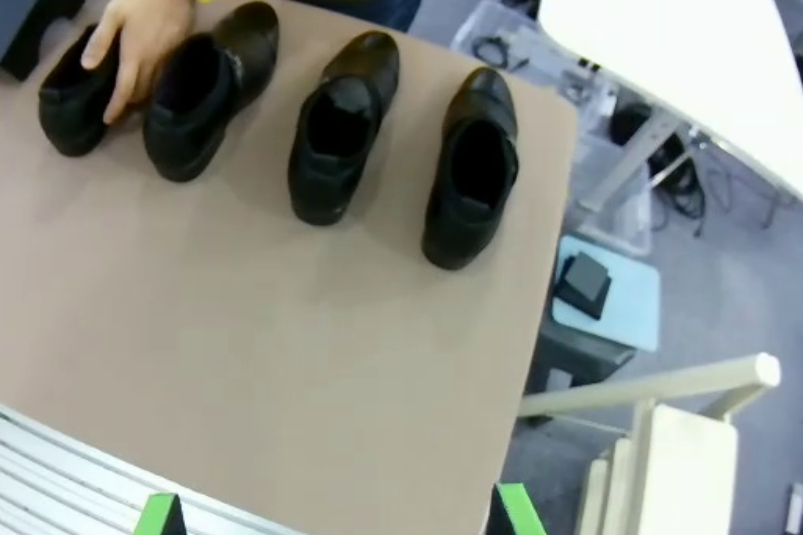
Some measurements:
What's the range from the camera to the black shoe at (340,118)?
53.5 centimetres.
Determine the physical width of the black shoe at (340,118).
7.5 centimetres.
